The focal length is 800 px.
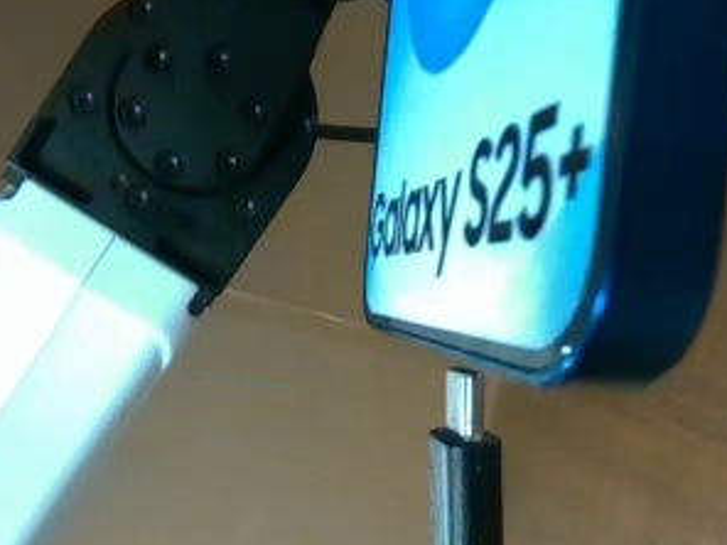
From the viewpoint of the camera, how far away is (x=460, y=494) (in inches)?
3.37

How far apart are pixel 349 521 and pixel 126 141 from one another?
767mm

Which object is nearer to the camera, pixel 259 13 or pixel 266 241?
pixel 259 13

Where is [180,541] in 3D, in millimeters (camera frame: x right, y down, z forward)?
(-198, 295, 888)

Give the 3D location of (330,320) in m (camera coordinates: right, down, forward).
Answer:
(-0.034, 0.054, 0.895)

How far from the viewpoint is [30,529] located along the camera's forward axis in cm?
22.3

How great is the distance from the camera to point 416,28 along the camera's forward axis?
0.329 ft

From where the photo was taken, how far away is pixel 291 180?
21.4cm

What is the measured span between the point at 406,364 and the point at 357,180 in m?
0.21

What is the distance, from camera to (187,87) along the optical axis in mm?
205

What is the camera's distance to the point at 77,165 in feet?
0.68

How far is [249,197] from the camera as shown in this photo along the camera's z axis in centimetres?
21.1

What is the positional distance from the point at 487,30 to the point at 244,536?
0.89 m

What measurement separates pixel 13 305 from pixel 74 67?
0.202 ft

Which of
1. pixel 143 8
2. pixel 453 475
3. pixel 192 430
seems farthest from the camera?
pixel 192 430

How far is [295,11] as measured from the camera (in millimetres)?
205

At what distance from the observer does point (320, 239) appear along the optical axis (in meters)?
0.89

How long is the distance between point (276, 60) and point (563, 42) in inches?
6.27

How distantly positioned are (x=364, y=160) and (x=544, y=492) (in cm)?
40.8

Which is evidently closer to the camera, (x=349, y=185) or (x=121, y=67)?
(x=121, y=67)

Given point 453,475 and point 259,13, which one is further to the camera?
point 259,13

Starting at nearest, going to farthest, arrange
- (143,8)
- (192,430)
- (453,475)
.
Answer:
(453,475) < (143,8) < (192,430)

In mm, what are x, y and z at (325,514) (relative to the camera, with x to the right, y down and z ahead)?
(-42, 274, 901)
